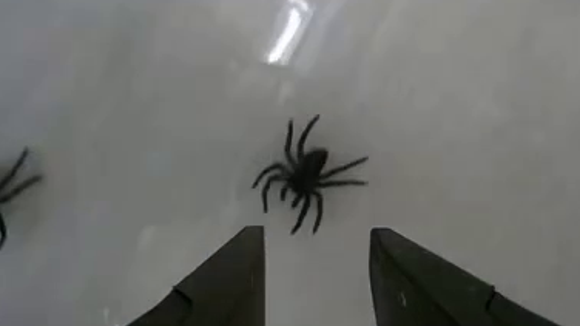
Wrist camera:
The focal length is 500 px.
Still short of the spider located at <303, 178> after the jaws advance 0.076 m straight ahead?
No
